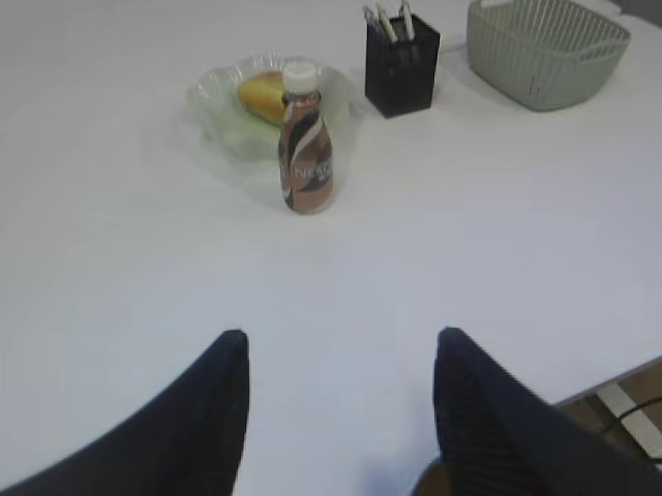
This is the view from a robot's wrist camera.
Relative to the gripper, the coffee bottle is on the left.
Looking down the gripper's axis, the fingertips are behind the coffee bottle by 40 cm.
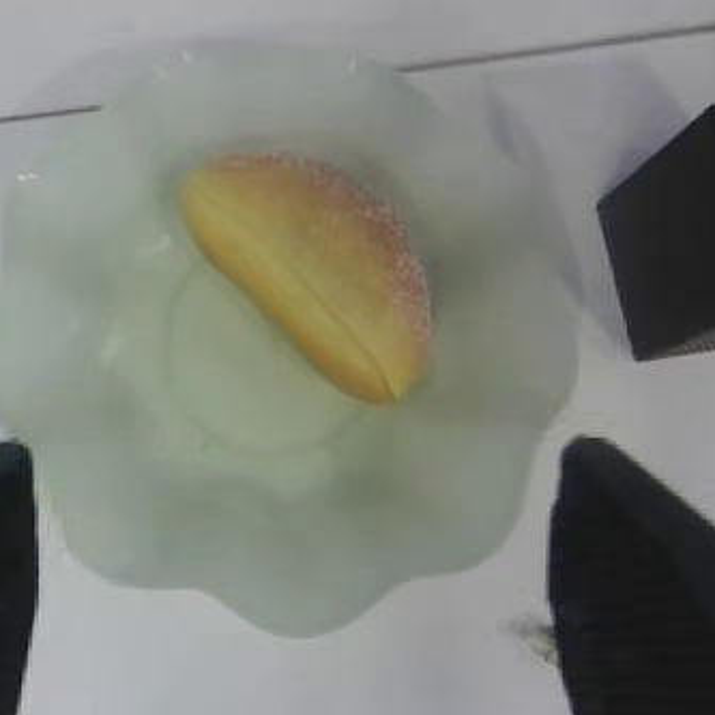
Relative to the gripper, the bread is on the right.
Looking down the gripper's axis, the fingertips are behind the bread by 26 cm.
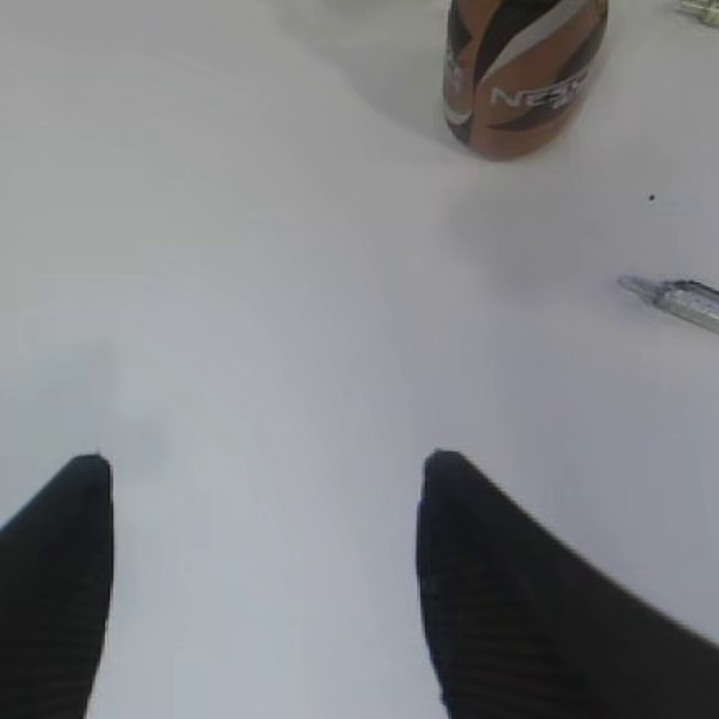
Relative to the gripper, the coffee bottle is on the right.
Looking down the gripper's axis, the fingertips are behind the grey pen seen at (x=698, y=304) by 20 cm.
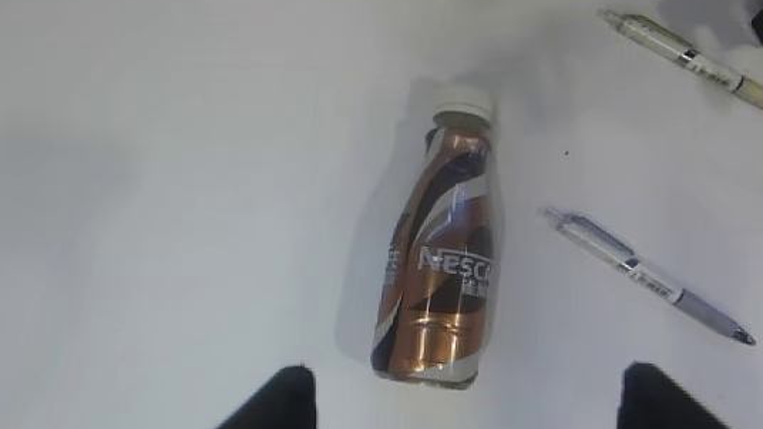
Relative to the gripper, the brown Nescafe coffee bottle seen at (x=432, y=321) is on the left.
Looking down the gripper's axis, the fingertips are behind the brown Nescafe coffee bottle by 21 cm.
